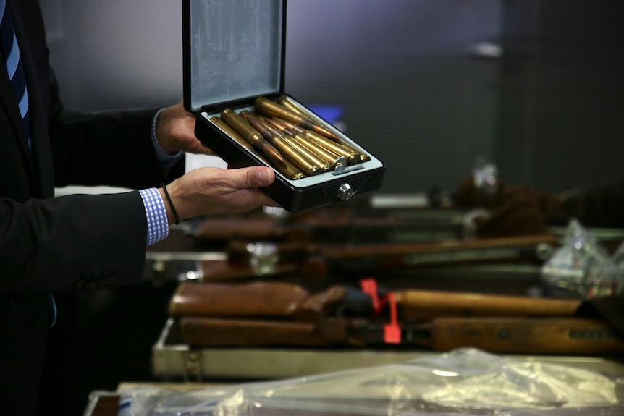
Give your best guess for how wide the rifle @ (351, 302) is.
0.05 m

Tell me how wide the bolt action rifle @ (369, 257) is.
0.05 m

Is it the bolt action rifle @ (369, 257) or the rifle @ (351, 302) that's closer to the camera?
The rifle

